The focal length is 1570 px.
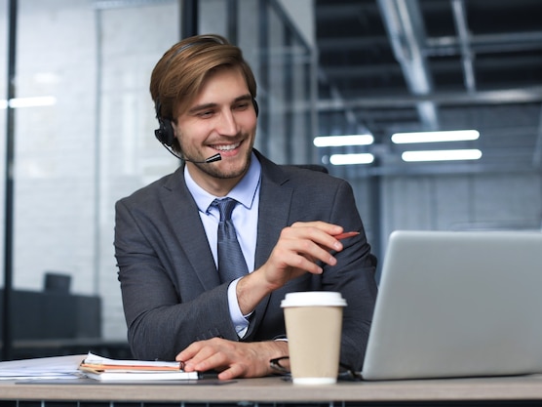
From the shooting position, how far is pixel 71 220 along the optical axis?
8.40 metres

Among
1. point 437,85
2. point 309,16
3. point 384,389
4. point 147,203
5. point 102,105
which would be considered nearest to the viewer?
point 384,389

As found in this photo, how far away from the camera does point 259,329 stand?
10.1 ft

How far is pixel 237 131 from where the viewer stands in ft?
10.9

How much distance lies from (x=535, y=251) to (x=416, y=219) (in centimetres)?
1796

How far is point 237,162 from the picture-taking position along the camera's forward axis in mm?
3324

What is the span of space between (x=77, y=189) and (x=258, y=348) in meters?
6.11

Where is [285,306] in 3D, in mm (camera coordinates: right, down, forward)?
(18, 134, 2033)

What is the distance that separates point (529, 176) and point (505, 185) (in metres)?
0.73

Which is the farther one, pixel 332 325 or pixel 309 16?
pixel 309 16

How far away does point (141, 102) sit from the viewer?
8781mm

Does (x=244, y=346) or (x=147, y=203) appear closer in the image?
(x=244, y=346)

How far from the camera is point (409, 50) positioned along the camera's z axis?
645 inches

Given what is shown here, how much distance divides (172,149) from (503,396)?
1.92 m

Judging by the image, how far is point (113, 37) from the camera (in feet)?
28.9

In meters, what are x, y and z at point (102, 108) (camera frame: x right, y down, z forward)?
(-0.93, -0.52, 8.65)

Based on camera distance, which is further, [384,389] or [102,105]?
[102,105]

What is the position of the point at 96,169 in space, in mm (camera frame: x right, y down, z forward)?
(-955, -187, 8620)

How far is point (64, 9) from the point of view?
855cm

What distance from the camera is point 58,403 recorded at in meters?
2.06

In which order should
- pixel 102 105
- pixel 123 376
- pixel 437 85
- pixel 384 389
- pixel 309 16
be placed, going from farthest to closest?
pixel 437 85, pixel 309 16, pixel 102 105, pixel 123 376, pixel 384 389

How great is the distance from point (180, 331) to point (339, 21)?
14701mm

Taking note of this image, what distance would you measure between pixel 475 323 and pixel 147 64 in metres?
6.92
